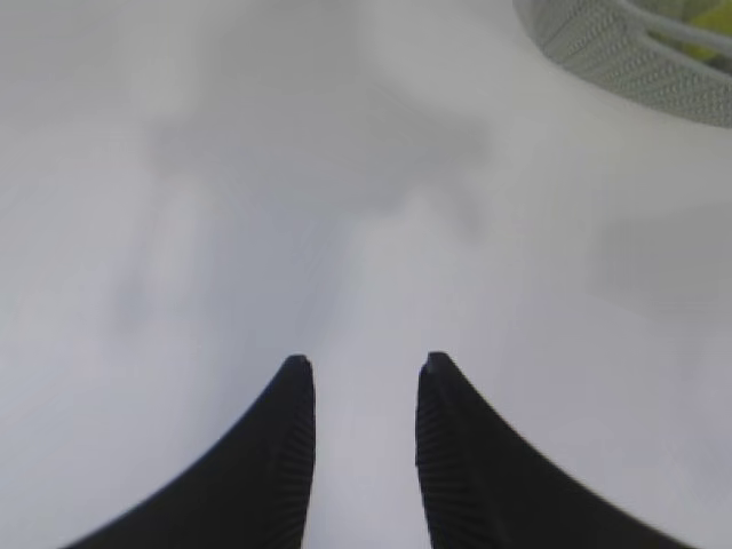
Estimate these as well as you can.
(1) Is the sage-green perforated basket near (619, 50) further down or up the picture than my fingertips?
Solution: up
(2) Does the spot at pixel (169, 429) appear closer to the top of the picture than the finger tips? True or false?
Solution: false
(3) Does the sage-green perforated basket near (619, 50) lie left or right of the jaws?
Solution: right
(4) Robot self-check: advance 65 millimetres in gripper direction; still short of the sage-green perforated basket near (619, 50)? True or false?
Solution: true
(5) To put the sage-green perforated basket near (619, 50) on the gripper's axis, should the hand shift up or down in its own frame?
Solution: up
